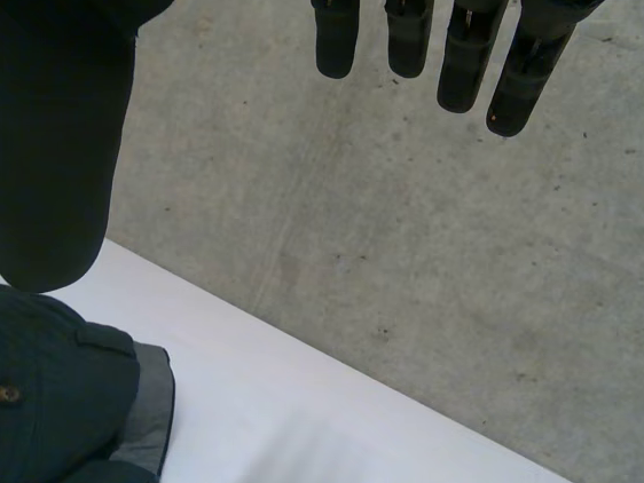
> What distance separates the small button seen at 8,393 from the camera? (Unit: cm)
Estimated at 29.8 cm.
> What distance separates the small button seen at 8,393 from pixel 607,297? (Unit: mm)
They're about 670 mm apart.
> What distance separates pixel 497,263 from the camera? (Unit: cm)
That's 64.0 cm.
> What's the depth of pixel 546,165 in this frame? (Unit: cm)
It's 60.8 cm away.
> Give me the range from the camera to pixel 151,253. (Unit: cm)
Somewhere near 79.7 cm.
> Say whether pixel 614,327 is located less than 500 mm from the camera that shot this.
nope
